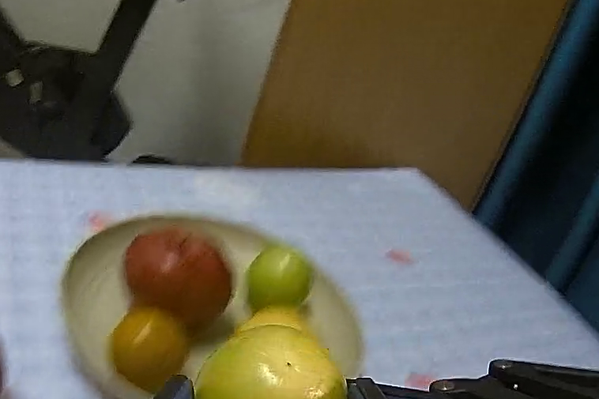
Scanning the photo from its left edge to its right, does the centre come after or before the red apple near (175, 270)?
after
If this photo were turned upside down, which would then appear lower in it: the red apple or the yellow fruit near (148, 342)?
the red apple
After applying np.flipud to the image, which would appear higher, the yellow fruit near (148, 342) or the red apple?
the yellow fruit
